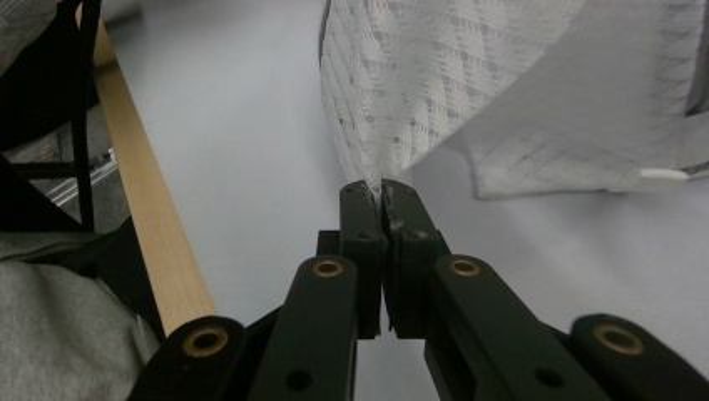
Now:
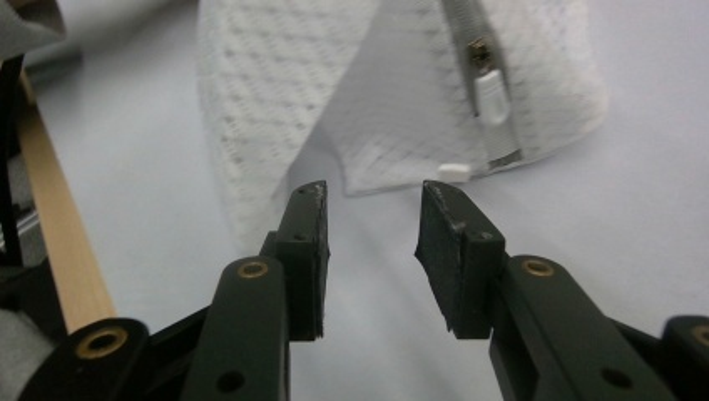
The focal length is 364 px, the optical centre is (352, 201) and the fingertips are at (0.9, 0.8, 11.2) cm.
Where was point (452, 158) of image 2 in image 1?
[627, 164]
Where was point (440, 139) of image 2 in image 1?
[617, 141]
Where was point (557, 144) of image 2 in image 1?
out of view
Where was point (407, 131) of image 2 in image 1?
[566, 127]
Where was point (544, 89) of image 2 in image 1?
out of view
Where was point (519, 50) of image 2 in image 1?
out of view
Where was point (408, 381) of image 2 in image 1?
out of view
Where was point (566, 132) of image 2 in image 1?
out of view
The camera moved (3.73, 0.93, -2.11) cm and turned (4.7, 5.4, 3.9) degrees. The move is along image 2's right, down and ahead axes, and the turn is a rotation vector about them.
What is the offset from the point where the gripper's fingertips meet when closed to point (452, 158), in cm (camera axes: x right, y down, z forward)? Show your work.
Match in image 1: (627, 164)
Lens distortion: small
Corrected for the turn = (627, 164) rotated by (-4.7, -5.4, -3.9) degrees = (573, 179)
Shift in x = 573 − 452 = 121 px
Pixels from centre = 573 − 352 = 221 px
Depth = (focal length × move right − pixels from centre × move ahead) ÷ shift = (364 × 3.73 − 221 × (-2.11)) ÷ 121 = (1357.72 − (-466.31)) ÷ 121 = 1824.03 ÷ 121 = 15.1 cm
Right of the camera = (x − centre x) × depth ÷ focal length = (452 − 352) × 15.1 ÷ 364 = 4.1 cm
Down from the camera = (y − centre y) × depth ÷ focal length = (158 − 201) × 15.1 ÷ 364 = -1.8 cm
From the fingertips = (right, down, depth) − fingertips = (4.1, -1.8, 15.1) − (0.9, 0.8, 11.2) = (3.2, -2.6, 3.9) cm
Between the fingers? no
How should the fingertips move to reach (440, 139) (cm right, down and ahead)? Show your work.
Match in image 1: (617, 141)
Lens distortion: small
Corrected for the turn = (617, 141) rotated by (-4.7, -5.4, -3.9) degrees = (562, 159)
Shift in x = 562 − 440 = 122 px
Pixels from centre = 562 − 352 = 210 px
Depth = (focal length × move right − pixels from centre × move ahead) ÷ shift = (364 × 3.73 − 210 × (-2.11)) ÷ 122 = (1357.72 − (-443.1)) ÷ 122 = 1800.82 ÷ 122 = 14.8 cm
Right of the camera = (x − centre x) × depth ÷ focal length = (440 − 352) × 14.8 ÷ 364 = 3.6 cm
Down from the camera = (y − centre y) × depth ÷ focal length = (139 − 201) × 14.8 ÷ 364 = -2.5 cm
From the fingertips = (right, down, depth) − fingertips = (3.6, -2.5, 14.8) − (0.9, 0.8, 11.2) = (2.7, -3.3, 3.6) cm
Between the fingers? no
